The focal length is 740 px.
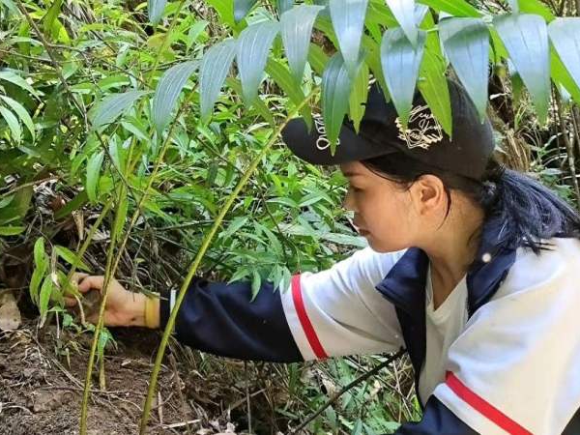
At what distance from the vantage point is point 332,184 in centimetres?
150

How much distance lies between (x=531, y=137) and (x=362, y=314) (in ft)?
8.06

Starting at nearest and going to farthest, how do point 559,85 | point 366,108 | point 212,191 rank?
1. point 559,85
2. point 366,108
3. point 212,191

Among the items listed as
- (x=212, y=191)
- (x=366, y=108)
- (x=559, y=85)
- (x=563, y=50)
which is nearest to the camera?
(x=563, y=50)

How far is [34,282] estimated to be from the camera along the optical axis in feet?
3.40

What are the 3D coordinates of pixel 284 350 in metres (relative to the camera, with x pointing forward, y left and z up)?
(1.45, 0.01, -0.26)

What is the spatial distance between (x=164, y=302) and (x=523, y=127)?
8.63 ft

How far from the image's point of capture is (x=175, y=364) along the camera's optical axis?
1.44 meters

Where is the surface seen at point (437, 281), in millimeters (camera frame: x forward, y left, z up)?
(1322, -265, -116)

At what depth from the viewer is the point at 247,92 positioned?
0.62 m

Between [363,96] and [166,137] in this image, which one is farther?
[166,137]

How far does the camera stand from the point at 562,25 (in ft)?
2.02

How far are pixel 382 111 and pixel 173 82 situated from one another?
16.2 inches

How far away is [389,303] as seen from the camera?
1.45 metres

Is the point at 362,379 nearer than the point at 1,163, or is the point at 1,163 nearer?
the point at 1,163

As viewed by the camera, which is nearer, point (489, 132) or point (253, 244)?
point (489, 132)

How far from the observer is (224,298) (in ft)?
4.65

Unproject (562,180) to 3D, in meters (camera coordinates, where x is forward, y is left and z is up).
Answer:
(3.39, -1.25, 0.17)

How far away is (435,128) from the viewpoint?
3.47 ft

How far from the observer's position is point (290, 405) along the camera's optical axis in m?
1.60

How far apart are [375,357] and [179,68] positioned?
128cm

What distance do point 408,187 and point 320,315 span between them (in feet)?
1.39

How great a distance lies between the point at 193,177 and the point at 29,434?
517 mm
